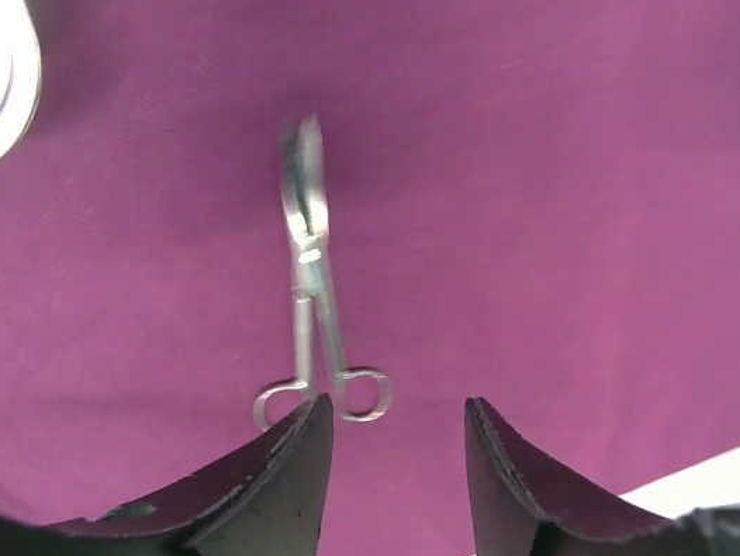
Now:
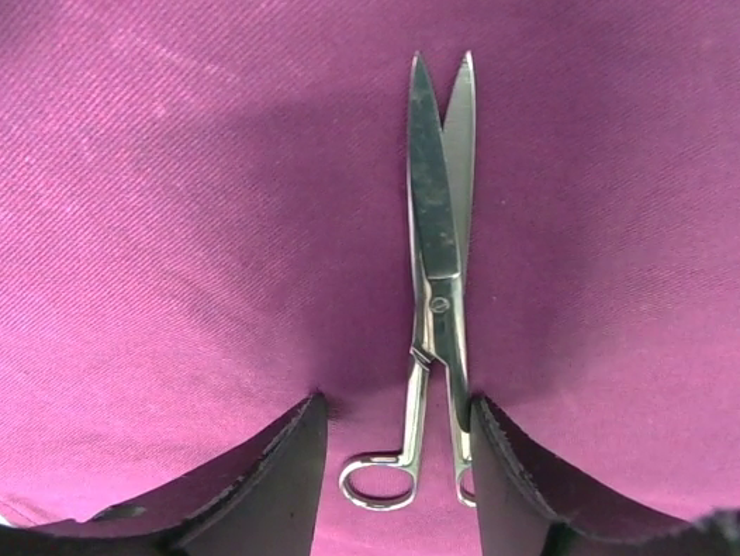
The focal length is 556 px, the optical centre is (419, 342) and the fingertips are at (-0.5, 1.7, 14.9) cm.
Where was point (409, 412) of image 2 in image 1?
[297, 340]
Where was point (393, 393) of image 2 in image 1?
[286, 327]
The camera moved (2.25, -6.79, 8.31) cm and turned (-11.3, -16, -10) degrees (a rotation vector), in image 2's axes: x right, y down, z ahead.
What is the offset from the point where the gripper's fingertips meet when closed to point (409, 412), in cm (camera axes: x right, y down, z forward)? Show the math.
Match in image 1: (297, 340)
Lens distortion: small
With the camera's turn undone = (297, 340) rotated by (11.3, 16, 10) degrees = (465, 222)
Disparity in y = 222 - 412 = -190 px
Pixels from centre = 222 - 342 = -120 px
Depth = (focal length × move down - pixels from centre × move ahead) / disparity = (556 × (-6.79) - (-120) × 8.31) / (-190) = (-3775.24 - (-997.2)) / (-190) = -2778.04 / (-190) = 14.6 cm
Right of the camera = (x - centre x) × depth / focal length = (409 - 419) × 14.6 / 556 = -0.3 cm
Down from the camera = (y - centre y) × depth / focal length = (412 - 342) × 14.6 / 556 = 1.8 cm
From the fingertips = (right, down, depth) - fingertips = (-0.3, 1.8, 14.6) - (-0.5, 1.7, 14.9) = (0.2, 0.1, -0.3) cm
Between the fingers? yes
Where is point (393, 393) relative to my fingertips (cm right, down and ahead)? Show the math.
Match in image 1: (286, 327)
Lens distortion: small
With the camera's turn undone = (286, 327) rotated by (11.3, 16, 10) degrees = (456, 207)
Disparity in y = 207 - 393 = -186 px
Pixels from centre = 207 - 342 = -135 px
Depth = (focal length × move down - pixels from centre × move ahead) / disparity = (556 × (-6.79) - (-135) × 8.31) / (-186) = (-3775.24 - (-1121.85)) / (-186) = -2653.39 / (-186) = 14.3 cm
Right of the camera = (x - centre x) × depth / focal length = (393 - 419) × 14.3 / 556 = -0.7 cm
Down from the camera = (y - centre y) × depth / focal length = (393 - 342) × 14.3 / 556 = 1.3 cm
From the fingertips = (right, down, depth) - fingertips = (-0.7, 1.3, 14.3) - (-0.5, 1.7, 14.9) = (-0.2, -0.4, -0.6) cm
Between the fingers? yes
